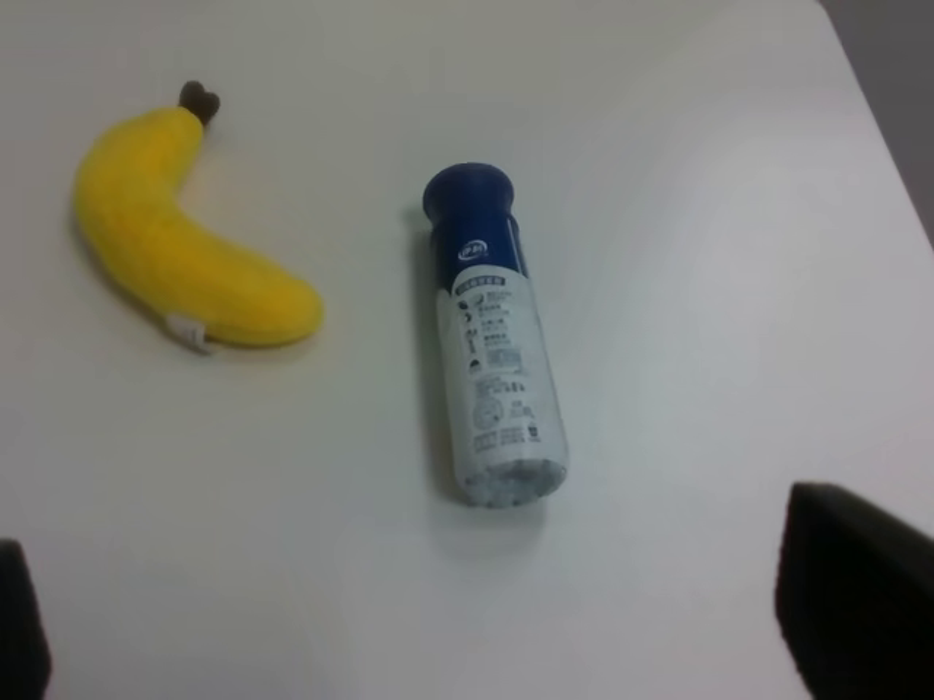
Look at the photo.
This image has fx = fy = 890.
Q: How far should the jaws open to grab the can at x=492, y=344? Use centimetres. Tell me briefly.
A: About 4.5cm across.
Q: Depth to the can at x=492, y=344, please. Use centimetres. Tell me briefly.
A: Looks like 38.3cm.
